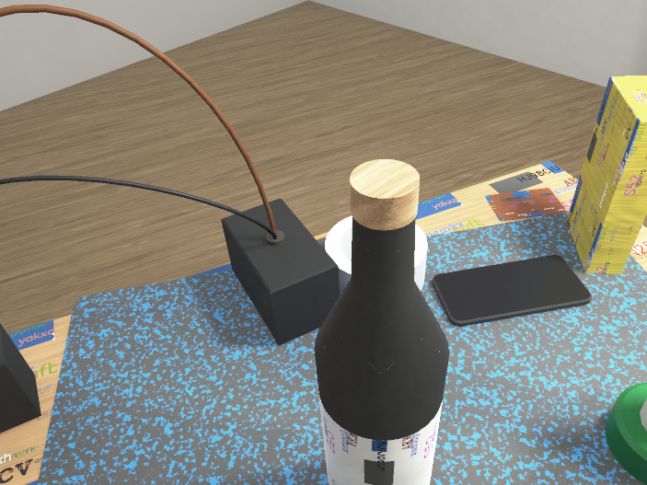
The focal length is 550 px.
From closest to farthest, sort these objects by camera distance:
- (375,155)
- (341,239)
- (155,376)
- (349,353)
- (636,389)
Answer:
(349,353)
(636,389)
(155,376)
(341,239)
(375,155)

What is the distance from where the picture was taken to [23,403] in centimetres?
48.6

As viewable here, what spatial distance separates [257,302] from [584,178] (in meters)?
0.384

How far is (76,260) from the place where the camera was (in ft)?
6.182

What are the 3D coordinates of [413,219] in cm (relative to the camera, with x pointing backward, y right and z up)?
(-24.4, 4.0, 1.0)

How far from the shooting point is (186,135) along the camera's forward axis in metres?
2.503

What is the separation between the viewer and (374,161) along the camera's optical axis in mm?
250

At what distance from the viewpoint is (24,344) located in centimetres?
57.5

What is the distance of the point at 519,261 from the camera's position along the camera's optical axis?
61.6 centimetres

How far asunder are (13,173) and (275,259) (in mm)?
2239

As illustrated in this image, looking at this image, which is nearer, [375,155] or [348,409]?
[348,409]

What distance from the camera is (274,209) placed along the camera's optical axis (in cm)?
59.7

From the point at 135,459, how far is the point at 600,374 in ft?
1.385

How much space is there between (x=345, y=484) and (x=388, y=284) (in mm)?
173

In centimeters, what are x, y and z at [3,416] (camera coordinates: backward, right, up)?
(-48.3, -28.5, -15.5)

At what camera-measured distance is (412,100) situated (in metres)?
2.628

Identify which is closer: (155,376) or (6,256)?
(155,376)
